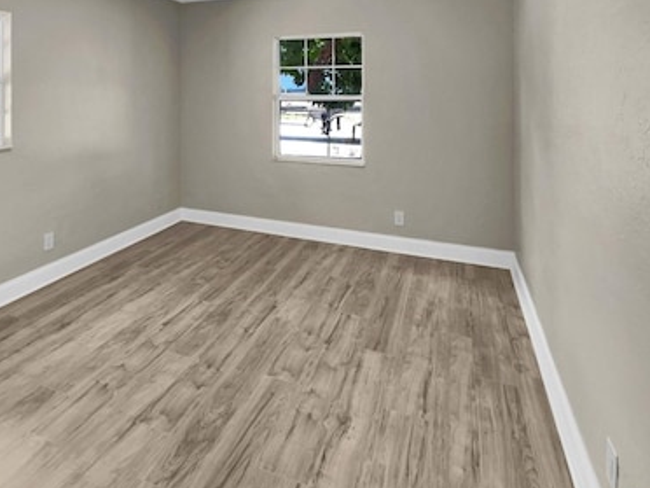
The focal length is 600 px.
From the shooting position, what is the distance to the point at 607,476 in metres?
1.90

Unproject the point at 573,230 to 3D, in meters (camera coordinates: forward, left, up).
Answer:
(2.54, -0.99, 0.05)

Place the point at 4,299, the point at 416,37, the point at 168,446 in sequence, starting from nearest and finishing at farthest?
the point at 168,446 < the point at 4,299 < the point at 416,37

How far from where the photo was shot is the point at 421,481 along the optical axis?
225 centimetres

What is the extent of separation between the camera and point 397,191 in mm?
5708

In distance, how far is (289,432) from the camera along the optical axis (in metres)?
2.53

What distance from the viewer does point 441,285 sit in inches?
189

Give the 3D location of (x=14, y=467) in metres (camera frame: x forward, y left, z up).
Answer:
(2.14, 1.19, -0.86)

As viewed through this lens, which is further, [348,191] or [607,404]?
[348,191]

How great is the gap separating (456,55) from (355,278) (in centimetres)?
213

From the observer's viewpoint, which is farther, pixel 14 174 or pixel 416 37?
pixel 416 37

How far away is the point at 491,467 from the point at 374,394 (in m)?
0.72

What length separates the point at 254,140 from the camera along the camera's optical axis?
6187 millimetres

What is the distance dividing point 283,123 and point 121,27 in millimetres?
1802

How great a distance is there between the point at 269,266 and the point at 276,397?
2355 mm

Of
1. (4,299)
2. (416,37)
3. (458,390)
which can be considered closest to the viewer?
(458,390)

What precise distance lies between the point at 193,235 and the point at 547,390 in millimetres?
4021

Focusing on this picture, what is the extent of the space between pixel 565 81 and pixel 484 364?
4.92ft

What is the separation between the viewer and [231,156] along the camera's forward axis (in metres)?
6.31

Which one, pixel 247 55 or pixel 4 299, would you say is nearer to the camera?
pixel 4 299

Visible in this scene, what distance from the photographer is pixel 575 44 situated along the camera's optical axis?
8.28 feet

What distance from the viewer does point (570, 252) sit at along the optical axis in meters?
2.62

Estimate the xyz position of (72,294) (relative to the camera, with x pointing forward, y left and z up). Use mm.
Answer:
(4246, 1881, -377)
